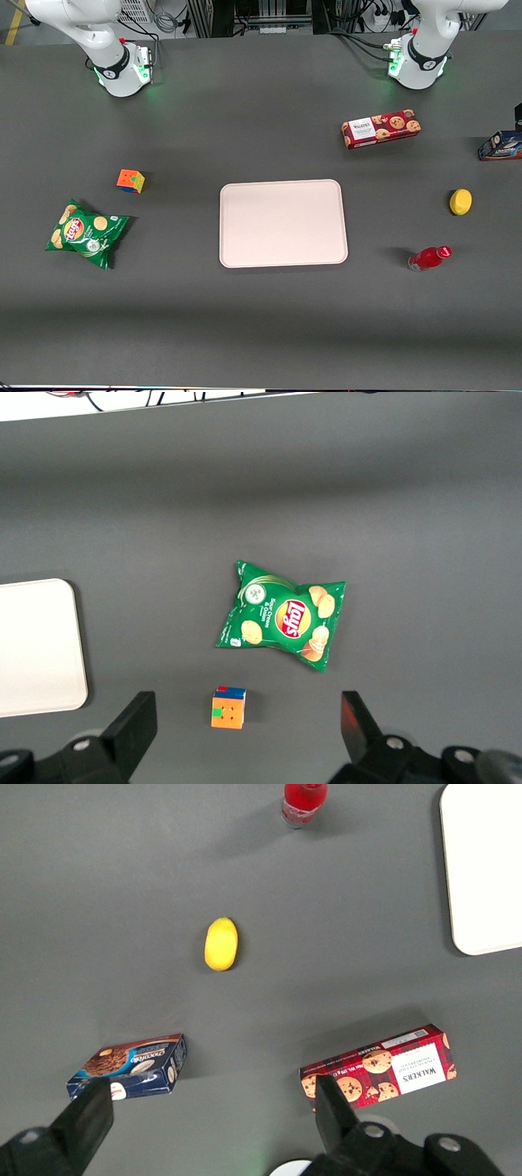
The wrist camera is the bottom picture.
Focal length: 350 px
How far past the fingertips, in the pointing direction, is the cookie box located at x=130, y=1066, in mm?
286 mm.
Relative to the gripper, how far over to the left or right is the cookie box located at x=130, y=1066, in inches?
Left 5 in.
